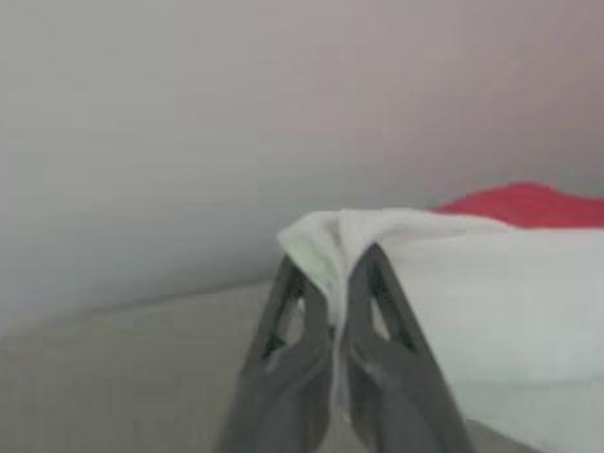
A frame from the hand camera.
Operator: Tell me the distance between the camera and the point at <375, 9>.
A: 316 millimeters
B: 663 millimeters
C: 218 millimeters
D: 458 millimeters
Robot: A
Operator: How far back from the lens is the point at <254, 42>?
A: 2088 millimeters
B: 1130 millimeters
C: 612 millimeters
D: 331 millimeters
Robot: D
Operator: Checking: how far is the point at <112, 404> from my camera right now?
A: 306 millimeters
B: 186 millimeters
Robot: A
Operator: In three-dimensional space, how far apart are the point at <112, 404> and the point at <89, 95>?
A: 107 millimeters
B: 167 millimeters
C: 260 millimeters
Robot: B
